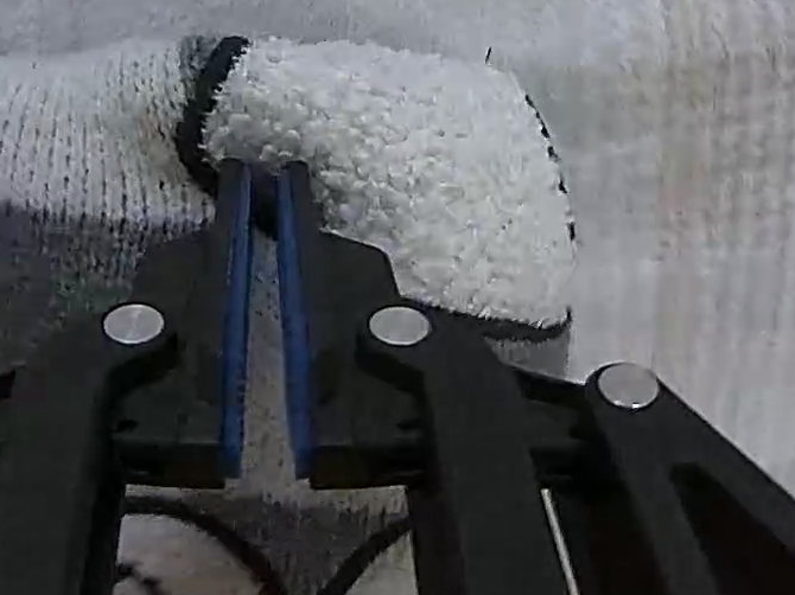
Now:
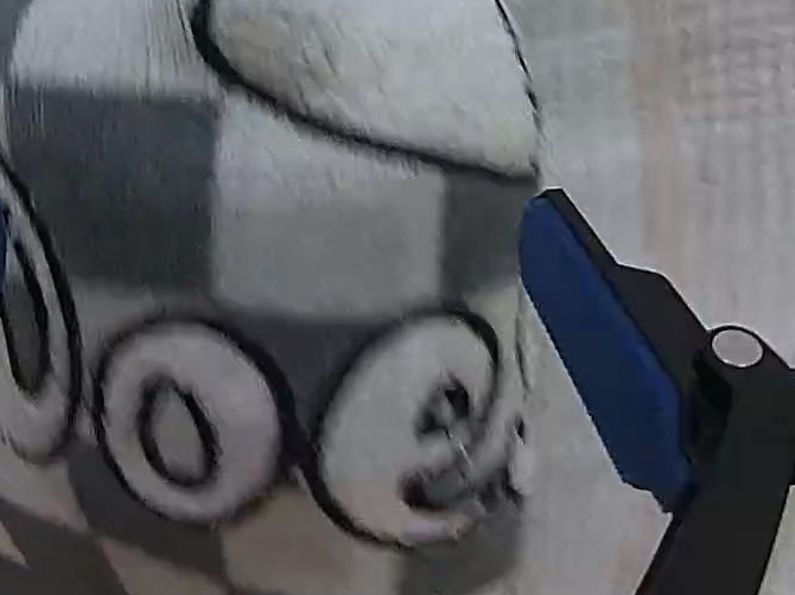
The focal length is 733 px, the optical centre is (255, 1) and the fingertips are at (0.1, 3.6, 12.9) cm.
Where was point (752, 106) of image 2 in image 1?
[780, 223]
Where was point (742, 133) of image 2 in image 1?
[766, 253]
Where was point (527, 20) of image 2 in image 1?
[546, 127]
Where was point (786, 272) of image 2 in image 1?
[789, 390]
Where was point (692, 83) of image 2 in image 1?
[721, 200]
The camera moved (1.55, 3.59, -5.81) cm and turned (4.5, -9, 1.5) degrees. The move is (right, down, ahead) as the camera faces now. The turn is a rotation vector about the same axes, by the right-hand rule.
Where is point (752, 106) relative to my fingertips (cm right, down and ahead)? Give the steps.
Match in image 1: (780, 223)
Lens distortion: too large to triangulate
Depth by eye ≈ 18.3 cm
Right of the camera ≈ 15.1 cm
Down from the camera ≈ 3.2 cm
Offset = (right, down, depth) - fingertips = (15.1, 3.2, 18.3) - (0.1, 3.6, 12.9) = (15.0, -0.4, 5.4) cm
If I closed now, would that point be between the fingertips? no
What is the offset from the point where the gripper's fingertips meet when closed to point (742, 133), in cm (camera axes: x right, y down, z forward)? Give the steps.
Match in image 1: (766, 253)
Lens distortion: too large to triangulate
Depth by eye ≈ 18.4 cm
Right of the camera ≈ 14.8 cm
Down from the camera ≈ 4.0 cm
Offset = (right, down, depth) - fingertips = (14.8, 4.0, 18.4) - (0.1, 3.6, 12.9) = (14.7, 0.4, 5.5) cm
If I closed now, would that point be between the fingertips? no
